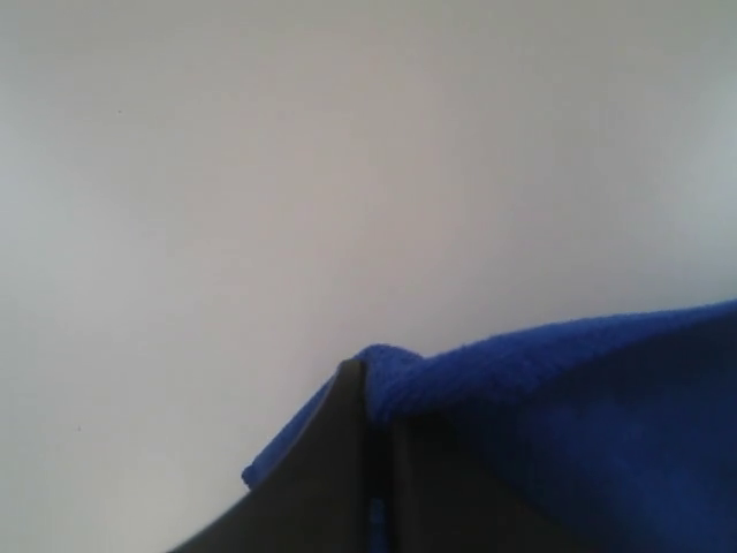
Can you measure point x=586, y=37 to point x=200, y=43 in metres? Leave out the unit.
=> 0.206
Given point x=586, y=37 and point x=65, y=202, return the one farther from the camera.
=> point x=586, y=37
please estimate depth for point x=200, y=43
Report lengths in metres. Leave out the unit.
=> 0.309
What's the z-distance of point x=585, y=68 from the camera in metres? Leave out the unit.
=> 0.292
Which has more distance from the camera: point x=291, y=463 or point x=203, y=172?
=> point x=203, y=172
